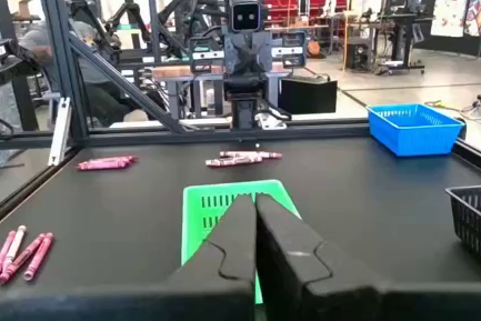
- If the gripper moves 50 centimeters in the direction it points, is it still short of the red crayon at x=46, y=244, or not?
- No
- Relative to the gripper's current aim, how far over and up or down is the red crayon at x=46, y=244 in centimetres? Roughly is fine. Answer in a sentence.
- The gripper is lined up with the red crayon at x=46, y=244 once it moves 21 centimeters left and 19 centimeters down.
